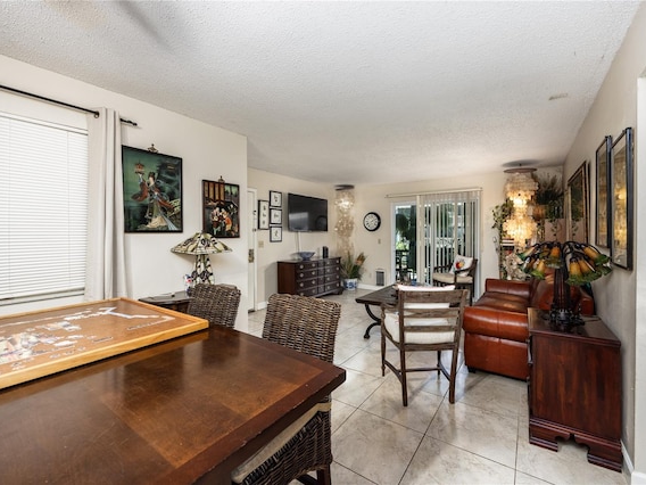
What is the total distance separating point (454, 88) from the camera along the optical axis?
230cm

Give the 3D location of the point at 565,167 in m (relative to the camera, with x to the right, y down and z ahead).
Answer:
(3.71, -1.14, 4.31)

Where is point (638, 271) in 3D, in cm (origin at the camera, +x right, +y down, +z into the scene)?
(156, 14, 138)

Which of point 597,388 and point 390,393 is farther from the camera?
point 390,393

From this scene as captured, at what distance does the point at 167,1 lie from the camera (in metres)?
1.57

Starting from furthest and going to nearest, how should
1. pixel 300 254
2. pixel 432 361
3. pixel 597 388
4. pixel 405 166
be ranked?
1. pixel 300 254
2. pixel 405 166
3. pixel 432 361
4. pixel 597 388

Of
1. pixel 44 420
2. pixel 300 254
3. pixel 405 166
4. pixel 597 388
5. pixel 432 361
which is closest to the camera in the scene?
pixel 44 420

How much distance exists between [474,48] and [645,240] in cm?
143

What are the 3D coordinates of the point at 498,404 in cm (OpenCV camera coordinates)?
(133, 122, 216)

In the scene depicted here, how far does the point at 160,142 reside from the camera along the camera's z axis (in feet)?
9.54

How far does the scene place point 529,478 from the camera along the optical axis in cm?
152

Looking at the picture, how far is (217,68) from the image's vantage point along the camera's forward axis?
217 cm

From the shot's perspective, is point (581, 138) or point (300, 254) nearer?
point (581, 138)

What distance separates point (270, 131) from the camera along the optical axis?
3378 millimetres

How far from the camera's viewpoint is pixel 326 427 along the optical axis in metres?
1.18

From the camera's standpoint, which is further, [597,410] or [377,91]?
[377,91]

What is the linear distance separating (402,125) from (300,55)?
59.6 inches

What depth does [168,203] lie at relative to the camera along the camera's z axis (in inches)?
116

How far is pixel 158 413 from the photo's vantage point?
0.82 meters

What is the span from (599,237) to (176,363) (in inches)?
113

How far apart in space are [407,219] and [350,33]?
5090 mm

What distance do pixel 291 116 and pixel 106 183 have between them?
169 cm

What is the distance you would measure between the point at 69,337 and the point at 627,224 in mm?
2737
